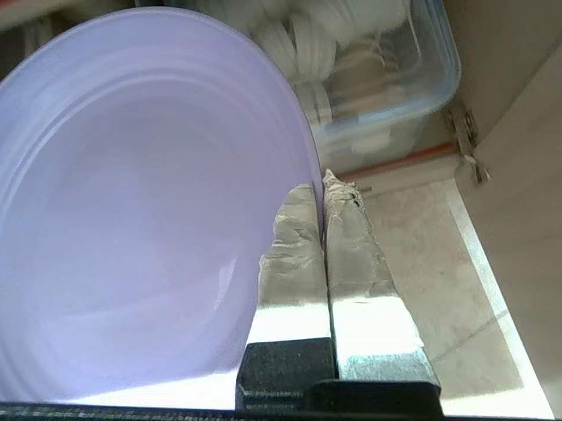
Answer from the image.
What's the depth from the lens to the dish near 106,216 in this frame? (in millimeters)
183 millimeters
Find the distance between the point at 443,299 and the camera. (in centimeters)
60.7 centimeters
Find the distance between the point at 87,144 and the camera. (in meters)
0.191 meters
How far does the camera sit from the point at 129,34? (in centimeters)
17.2 centimeters
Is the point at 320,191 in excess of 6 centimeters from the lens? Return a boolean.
true
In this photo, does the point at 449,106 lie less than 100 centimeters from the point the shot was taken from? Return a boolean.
true
